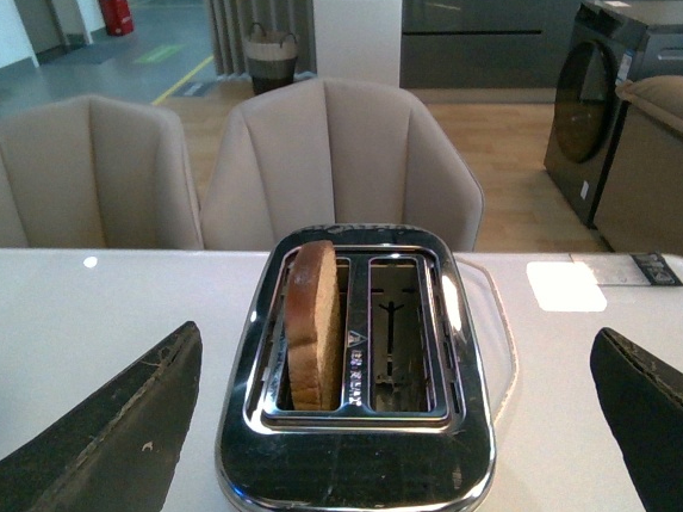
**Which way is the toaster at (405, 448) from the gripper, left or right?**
Right

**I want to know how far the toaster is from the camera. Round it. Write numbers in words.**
Twenty-four centimetres

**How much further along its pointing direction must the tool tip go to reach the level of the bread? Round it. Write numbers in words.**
Fourteen centimetres

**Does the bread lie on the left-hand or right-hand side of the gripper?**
Left

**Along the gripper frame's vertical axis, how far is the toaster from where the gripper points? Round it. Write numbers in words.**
Fourteen centimetres down

